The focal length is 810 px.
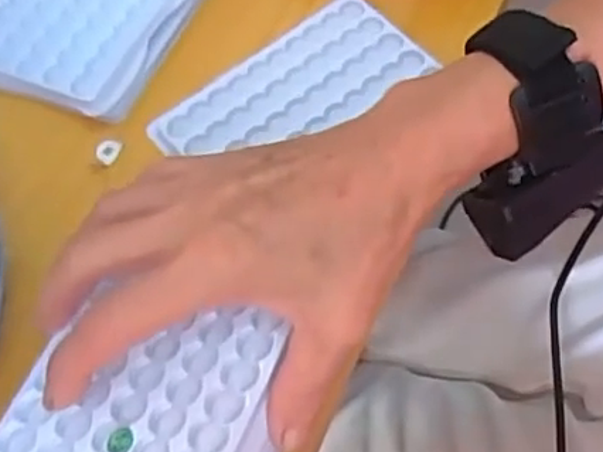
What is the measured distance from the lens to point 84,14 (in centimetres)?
42.4

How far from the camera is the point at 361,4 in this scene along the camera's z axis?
415 mm

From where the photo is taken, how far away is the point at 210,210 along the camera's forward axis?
0.950ft

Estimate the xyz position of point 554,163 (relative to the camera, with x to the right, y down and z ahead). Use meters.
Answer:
(0.099, -0.024, 0.307)

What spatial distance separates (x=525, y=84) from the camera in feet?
0.904

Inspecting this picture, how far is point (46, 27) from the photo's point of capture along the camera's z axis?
0.423m

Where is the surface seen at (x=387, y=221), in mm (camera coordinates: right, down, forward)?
(30, -2, 284)

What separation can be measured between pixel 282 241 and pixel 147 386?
7.9cm

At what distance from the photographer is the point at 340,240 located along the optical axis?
0.929ft

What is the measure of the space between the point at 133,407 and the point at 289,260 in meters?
0.082

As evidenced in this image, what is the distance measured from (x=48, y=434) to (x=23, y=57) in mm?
190

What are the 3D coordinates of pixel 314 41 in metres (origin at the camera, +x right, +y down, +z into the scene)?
(0.007, -0.093, 0.410)

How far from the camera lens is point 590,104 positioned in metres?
0.284

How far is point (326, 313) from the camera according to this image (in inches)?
11.47

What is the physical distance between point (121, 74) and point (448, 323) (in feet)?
0.880

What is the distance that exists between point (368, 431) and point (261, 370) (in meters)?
0.283

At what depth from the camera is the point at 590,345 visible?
46.9cm
